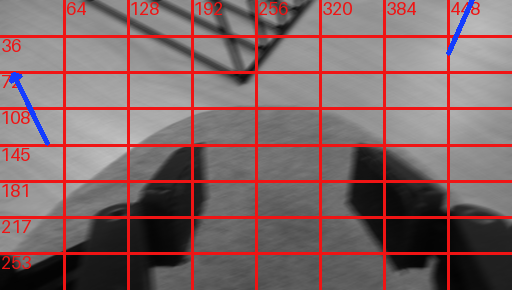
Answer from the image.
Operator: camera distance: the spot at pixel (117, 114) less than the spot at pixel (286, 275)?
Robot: no
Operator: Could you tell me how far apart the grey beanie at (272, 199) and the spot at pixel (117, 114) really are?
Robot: 0.108 m
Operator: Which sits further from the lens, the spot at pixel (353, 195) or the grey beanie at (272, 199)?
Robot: the grey beanie at (272, 199)
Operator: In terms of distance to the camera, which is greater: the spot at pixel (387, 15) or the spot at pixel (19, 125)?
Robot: the spot at pixel (387, 15)
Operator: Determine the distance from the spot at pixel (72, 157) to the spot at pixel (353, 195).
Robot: 0.147 m
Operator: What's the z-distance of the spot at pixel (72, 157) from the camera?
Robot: 0.145 m
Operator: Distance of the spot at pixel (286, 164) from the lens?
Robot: 0.154 m
